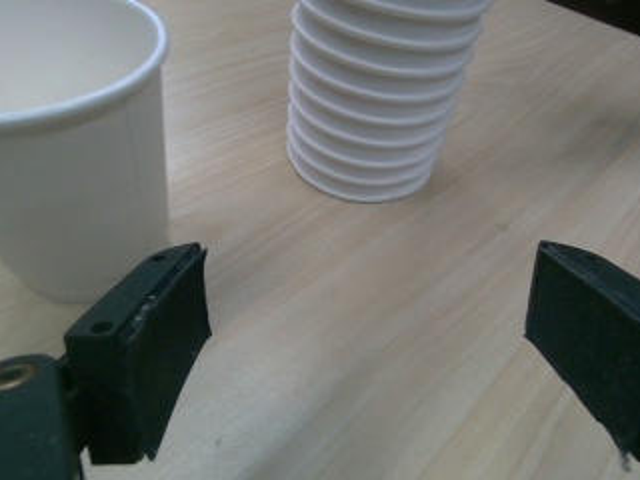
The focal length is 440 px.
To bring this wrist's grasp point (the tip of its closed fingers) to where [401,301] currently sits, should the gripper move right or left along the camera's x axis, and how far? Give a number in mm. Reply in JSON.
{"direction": "right", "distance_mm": 25}

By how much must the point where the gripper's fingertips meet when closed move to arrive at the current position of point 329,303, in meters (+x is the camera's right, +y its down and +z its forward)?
(-0.007, 0.020, 0.075)

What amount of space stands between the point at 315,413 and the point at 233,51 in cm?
28.1

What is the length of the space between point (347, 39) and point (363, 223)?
0.09m

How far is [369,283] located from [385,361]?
0.04 metres

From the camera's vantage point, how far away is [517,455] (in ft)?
0.50

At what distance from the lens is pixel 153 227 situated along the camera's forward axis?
0.17 meters

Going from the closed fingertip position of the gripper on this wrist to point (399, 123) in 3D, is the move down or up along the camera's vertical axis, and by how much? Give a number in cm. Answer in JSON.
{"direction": "up", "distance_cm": 6.1}

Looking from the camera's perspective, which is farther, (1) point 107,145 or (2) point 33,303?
(2) point 33,303

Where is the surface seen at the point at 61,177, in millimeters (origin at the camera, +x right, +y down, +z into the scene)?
(-72, -18, 121)

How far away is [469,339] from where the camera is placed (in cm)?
18.3

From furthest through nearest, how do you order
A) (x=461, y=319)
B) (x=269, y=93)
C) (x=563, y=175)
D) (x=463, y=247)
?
(x=269, y=93)
(x=563, y=175)
(x=463, y=247)
(x=461, y=319)

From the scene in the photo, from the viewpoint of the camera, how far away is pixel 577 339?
0.07 meters

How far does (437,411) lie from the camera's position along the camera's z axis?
0.528ft

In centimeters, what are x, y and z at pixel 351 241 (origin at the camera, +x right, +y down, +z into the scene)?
(1.5, 0.1, 21.4)

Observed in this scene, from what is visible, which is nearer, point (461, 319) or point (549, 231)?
point (461, 319)

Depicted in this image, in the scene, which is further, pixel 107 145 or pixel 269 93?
pixel 269 93

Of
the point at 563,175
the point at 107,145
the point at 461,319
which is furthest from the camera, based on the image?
the point at 563,175

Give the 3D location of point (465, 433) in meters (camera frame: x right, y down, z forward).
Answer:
(0.053, 0.070, 0.156)

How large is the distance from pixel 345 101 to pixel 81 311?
5.54 inches

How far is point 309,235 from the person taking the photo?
8.41 inches

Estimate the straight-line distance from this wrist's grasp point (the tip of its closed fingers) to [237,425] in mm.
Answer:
79

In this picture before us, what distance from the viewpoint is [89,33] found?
0.16 metres

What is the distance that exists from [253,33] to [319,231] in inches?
8.94

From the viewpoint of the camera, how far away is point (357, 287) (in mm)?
195

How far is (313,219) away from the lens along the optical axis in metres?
0.22

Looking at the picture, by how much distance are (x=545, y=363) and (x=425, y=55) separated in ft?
0.45
